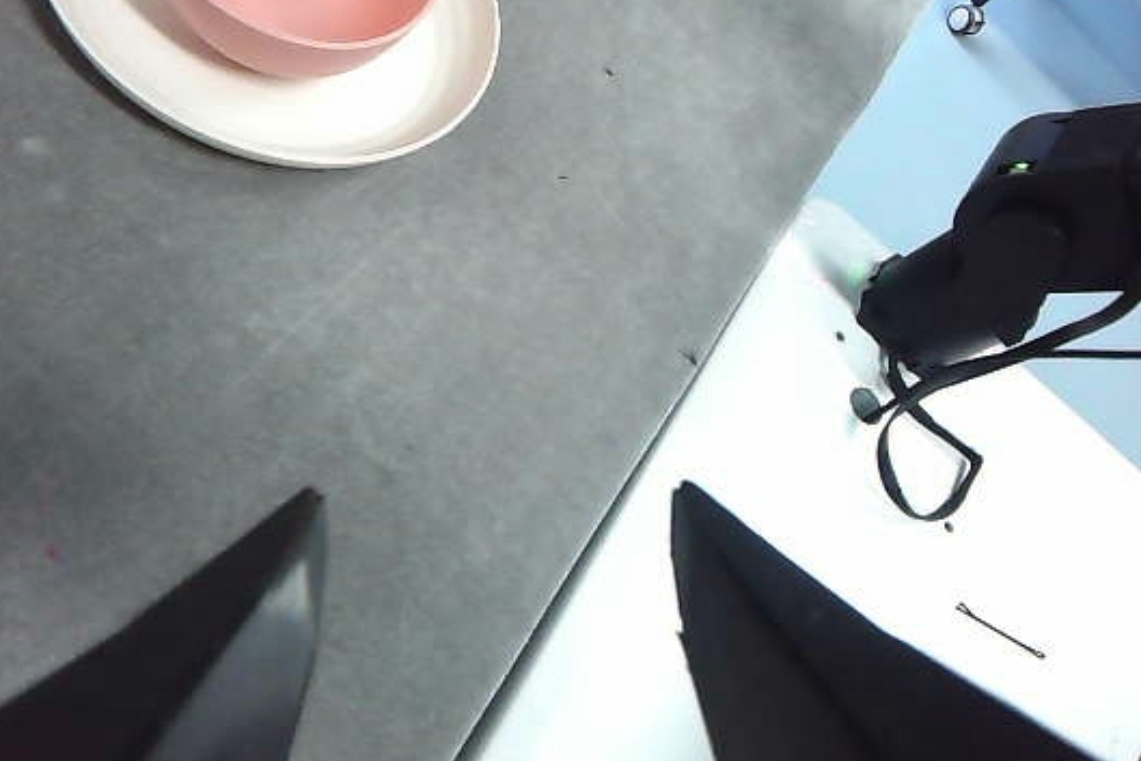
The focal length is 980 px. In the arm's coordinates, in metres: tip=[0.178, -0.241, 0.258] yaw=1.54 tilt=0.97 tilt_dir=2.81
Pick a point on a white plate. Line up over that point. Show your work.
White plate: at (382, 111)
Going straight down, the gripper lands at: (215, 738)
Error right in the image ≈ 0.035 m
Error up in the image ≈ 0.258 m
Image right, in the arm's axes = (cos(yaw), sin(yaw)) = (cos(1.54), sin(1.54)) = (0.031, 1.000)
Image up, in the arm's axes = (-sin(yaw), cos(yaw)) = (-1.000, 0.031)
Move = error right · image right + error up · image up = 0.035 · (0.031, 1.000) + 0.258 · (-1.000, 0.031) = (-0.257, 0.043) m
New position = tip + move = (0.178, -0.241) + (-0.257, 0.043) = (-0.079, -0.198) m
Distance to move = √((-0.257)² + 0.043²) = 0.261 m
Lined up before moving (within 0.02 m)? 0.261 ≥ 0.02, so no
